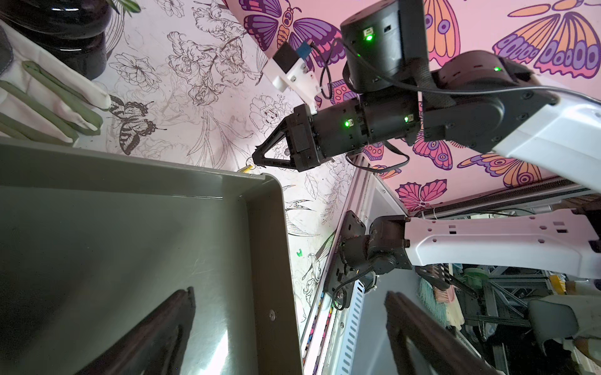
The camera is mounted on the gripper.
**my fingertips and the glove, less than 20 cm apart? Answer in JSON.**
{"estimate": false}

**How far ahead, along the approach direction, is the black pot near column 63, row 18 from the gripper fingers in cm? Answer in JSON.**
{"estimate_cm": 19.8}

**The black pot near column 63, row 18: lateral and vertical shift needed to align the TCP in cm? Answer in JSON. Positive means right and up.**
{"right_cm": -23.0, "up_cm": 13.2}

